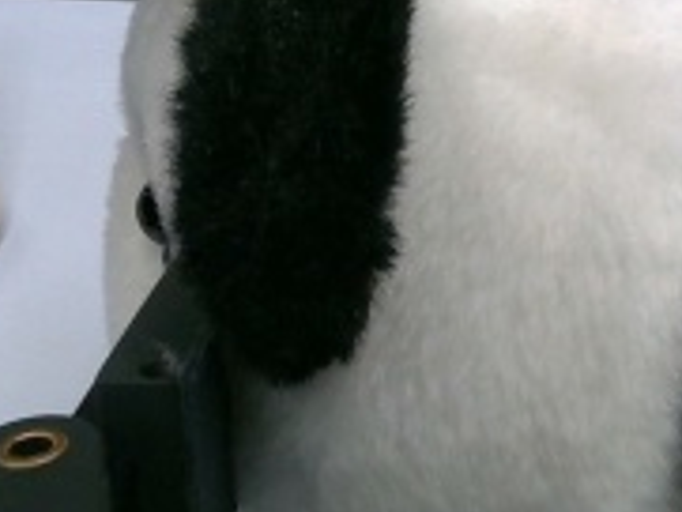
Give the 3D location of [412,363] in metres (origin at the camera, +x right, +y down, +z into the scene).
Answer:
(0.007, 0.010, 0.080)

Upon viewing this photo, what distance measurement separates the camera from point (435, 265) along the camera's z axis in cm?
7.9

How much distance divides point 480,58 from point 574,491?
44 millimetres

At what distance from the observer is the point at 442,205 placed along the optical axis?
79mm

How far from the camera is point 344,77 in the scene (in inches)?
3.01

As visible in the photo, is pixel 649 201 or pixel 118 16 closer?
pixel 649 201

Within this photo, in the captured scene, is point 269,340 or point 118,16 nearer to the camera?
point 269,340

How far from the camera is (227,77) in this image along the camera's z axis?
78 millimetres

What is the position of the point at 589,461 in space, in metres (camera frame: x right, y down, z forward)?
(0.025, 0.021, 0.081)

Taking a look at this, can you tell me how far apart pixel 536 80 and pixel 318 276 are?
0.029 m

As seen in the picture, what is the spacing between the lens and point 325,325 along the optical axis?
80mm

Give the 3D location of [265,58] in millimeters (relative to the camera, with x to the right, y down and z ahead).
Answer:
(-7, -19, 77)

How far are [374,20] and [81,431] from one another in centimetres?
4.5

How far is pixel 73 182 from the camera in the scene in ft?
1.233

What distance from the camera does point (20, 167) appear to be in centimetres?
38.6

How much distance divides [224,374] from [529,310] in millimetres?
32

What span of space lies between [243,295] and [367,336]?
0.042ft

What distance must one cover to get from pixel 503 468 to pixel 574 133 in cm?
3.4

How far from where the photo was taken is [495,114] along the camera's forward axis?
0.262ft

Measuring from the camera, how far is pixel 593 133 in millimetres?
80
